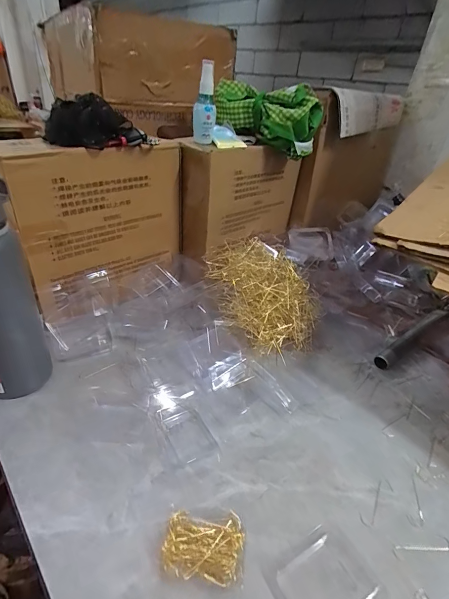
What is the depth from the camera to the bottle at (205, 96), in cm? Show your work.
Edge pixels: (204, 59), (204, 145)
True span across the view: about 14.6 cm
Span in the image = 145 - 59 = 86 px
Focal length: about 330 px
Distance from the camera = focal length * true span / span in the image = 330 * 14.6 / 86 = 56.0 cm
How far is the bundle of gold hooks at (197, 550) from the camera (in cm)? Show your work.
Edge pixels: (160, 549), (245, 549)
True span across the view: about 7.7 cm
Span in the image = 245 - 160 = 85 px
Distance from the camera = focal length * true span / span in the image = 330 * 7.7 / 85 = 29.9 cm
